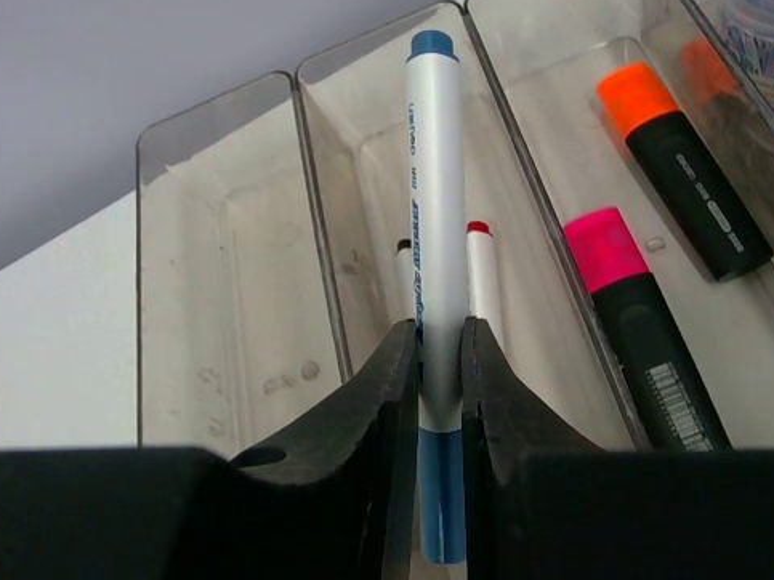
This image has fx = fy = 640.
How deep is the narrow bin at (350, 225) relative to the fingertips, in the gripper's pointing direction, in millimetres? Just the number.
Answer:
99
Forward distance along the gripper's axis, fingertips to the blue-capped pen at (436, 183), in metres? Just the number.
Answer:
0.022
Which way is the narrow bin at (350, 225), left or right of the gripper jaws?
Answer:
left
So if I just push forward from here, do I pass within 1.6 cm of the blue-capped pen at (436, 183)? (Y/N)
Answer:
N
